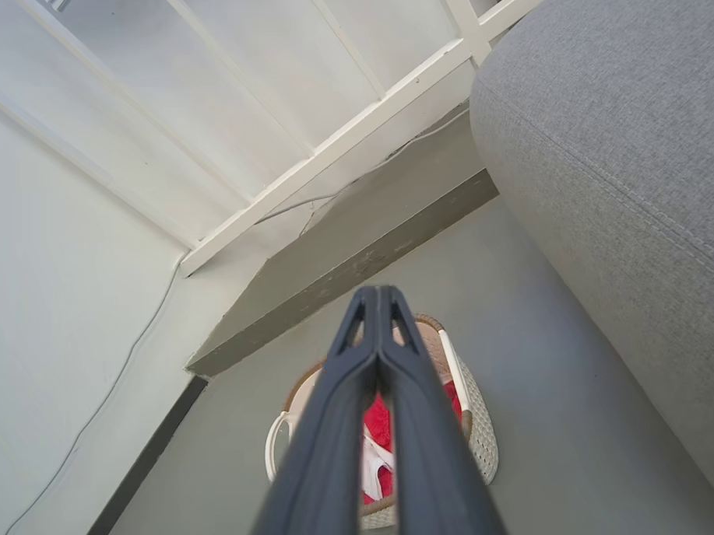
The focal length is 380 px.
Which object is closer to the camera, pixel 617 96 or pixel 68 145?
pixel 617 96

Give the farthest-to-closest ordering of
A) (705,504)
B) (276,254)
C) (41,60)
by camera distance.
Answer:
1. (276,254)
2. (41,60)
3. (705,504)

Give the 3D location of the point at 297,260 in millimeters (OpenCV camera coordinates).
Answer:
(-159, -20, 1025)

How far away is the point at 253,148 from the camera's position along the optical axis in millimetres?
1007

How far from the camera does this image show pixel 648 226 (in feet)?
0.699

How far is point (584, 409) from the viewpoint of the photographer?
17.71 inches

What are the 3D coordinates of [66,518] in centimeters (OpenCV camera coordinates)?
(-69.1, 59.8, 88.8)

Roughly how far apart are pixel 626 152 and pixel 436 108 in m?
0.854

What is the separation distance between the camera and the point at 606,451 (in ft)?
1.346

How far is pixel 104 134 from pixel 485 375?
949 mm

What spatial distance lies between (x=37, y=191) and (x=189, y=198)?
1.024 feet

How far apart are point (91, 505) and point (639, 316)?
121.0cm

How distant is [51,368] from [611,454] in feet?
3.481

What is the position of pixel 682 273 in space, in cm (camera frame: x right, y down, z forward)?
(17.1, 0.3, 19.3)

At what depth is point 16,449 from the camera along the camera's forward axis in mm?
820

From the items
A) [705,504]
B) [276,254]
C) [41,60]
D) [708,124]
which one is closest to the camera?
[708,124]

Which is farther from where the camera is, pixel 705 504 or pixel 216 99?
pixel 216 99

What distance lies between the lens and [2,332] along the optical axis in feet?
2.598

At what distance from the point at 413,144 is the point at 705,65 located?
823 mm

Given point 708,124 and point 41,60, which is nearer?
point 708,124

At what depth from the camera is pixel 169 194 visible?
963 millimetres

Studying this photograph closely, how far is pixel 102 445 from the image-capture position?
92.6cm

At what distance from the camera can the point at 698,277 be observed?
185mm
